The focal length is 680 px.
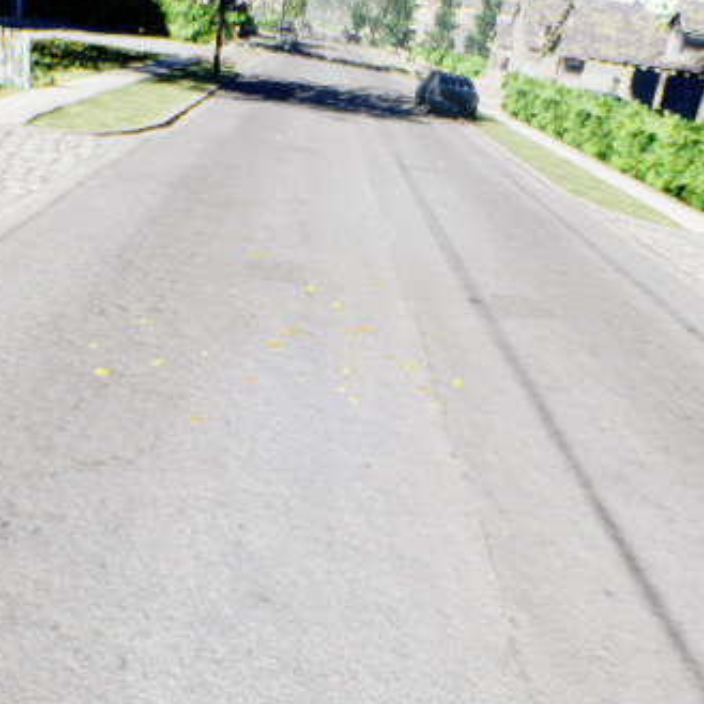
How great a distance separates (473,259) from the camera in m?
9.34

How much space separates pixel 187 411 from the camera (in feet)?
15.9

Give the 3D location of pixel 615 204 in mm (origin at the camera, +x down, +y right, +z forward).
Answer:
(-3252, 5713, 14549)

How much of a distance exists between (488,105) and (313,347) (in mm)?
33068

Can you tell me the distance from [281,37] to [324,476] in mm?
61737

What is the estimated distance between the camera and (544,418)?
18.5 feet

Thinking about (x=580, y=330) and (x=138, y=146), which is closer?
(x=580, y=330)

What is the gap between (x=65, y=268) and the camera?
6.75 m

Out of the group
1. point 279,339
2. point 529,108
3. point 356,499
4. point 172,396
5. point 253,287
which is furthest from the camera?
point 529,108

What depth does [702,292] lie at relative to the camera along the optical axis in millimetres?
9723

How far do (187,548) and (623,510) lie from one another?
2.85 metres

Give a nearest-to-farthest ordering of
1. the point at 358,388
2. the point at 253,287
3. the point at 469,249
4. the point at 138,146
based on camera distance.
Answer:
the point at 358,388
the point at 253,287
the point at 469,249
the point at 138,146

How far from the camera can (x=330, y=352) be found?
608cm

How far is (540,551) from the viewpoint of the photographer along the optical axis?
13.7ft

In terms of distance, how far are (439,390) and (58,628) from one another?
343 cm

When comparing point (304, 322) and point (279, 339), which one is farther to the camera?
point (304, 322)

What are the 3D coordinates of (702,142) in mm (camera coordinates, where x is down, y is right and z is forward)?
(-4962, 8228, 15568)

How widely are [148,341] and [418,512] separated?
2.73m

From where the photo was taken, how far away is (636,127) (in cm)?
1865

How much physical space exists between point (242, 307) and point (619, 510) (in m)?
3.78

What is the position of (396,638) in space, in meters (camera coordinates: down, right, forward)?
(1.36, 0.22, 3.42)

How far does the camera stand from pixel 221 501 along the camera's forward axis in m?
4.08

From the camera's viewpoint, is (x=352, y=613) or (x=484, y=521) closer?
(x=352, y=613)
